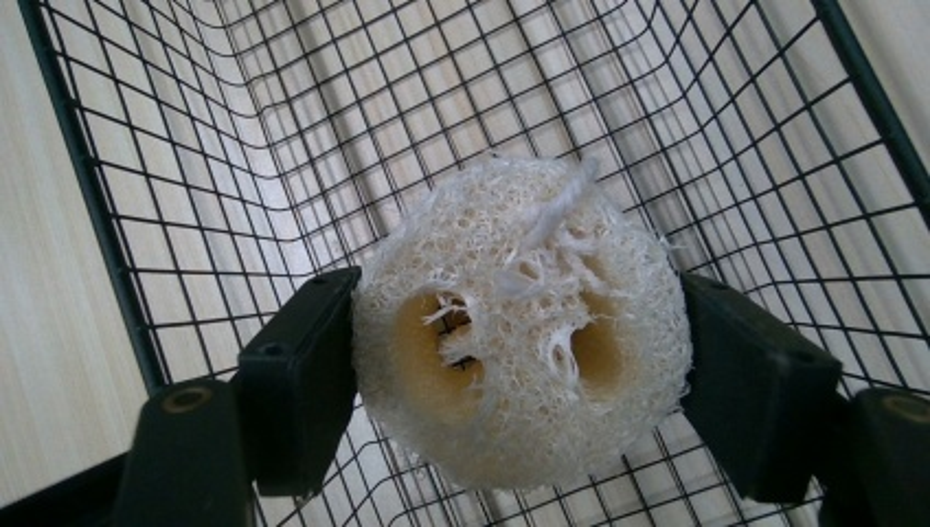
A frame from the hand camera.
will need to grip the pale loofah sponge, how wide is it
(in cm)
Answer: 5.0 cm
